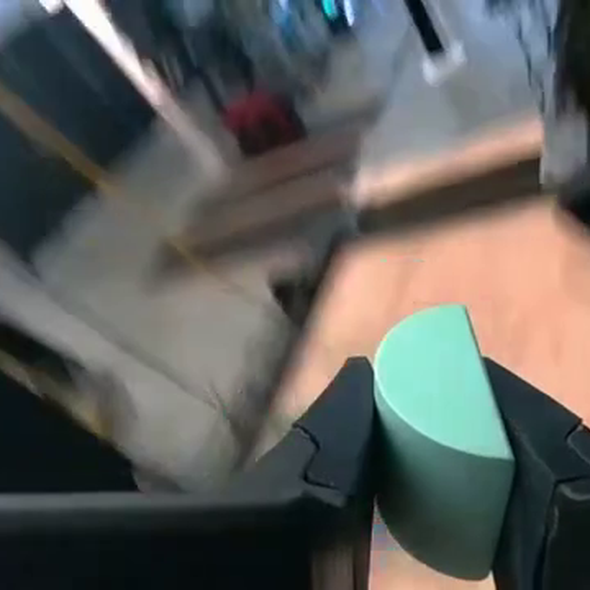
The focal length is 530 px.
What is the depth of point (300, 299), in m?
0.685
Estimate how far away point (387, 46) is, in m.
4.126
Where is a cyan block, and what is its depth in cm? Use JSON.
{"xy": [441, 430], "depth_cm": 7.9}
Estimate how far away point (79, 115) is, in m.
3.708
